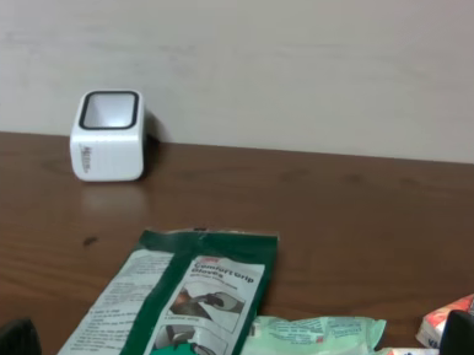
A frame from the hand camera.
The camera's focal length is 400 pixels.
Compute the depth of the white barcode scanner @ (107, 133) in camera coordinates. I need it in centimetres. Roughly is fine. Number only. 49
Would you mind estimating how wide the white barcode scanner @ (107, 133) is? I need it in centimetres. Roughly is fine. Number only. 9
